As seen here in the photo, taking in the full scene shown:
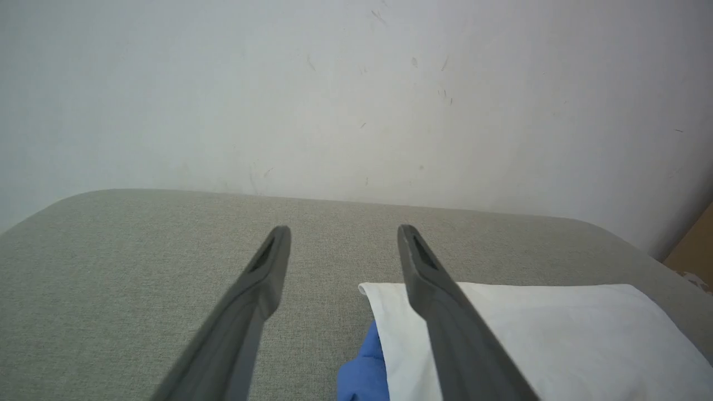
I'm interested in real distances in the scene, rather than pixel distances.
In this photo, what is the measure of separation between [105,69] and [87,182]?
253 mm

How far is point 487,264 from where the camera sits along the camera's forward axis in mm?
365

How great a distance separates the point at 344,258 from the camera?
0.337 m

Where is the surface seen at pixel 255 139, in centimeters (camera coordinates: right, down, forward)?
(-20.3, -11.1, 57.3)

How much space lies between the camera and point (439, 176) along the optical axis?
2.157 ft

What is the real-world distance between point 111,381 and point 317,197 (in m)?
0.481

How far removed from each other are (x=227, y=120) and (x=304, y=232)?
0.318 metres

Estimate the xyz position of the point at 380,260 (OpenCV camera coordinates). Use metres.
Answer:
(0.033, 0.084, 0.340)

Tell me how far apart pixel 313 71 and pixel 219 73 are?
0.565 feet

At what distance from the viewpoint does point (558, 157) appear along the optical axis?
665 millimetres

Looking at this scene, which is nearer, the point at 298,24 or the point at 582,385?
the point at 582,385

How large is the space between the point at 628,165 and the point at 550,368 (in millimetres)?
749

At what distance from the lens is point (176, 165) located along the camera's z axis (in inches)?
22.88

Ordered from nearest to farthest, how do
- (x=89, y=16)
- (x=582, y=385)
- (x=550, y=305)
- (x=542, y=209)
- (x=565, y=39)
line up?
(x=582, y=385)
(x=550, y=305)
(x=89, y=16)
(x=565, y=39)
(x=542, y=209)

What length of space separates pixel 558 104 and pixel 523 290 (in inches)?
19.27

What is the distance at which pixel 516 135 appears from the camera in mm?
627

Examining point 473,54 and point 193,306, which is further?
point 473,54

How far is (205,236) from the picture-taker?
35.0 centimetres

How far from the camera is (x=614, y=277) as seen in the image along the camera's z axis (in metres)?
0.388

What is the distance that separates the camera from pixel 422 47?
0.523m

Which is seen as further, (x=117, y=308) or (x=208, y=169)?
(x=208, y=169)

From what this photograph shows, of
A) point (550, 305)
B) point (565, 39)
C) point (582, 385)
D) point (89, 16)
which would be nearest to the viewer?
point (582, 385)

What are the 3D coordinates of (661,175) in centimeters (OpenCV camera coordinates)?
(85.3, -5.0, 72.2)
